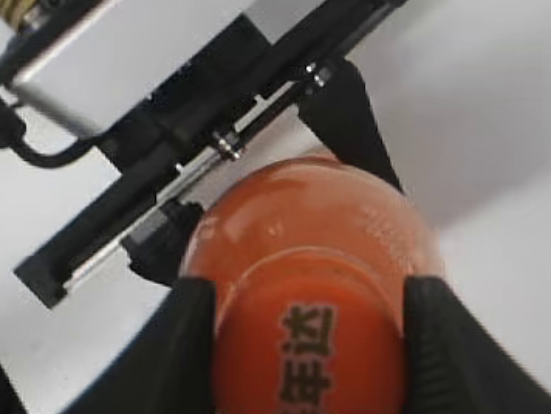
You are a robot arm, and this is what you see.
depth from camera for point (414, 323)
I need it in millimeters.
It's 103 mm away.
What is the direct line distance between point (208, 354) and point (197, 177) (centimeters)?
Around 15.5 cm.
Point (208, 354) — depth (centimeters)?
About 10.7 cm.
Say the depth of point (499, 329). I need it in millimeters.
About 340 mm.
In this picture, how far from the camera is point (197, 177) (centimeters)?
Its depth is about 25.8 cm.
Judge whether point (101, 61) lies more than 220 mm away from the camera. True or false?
false
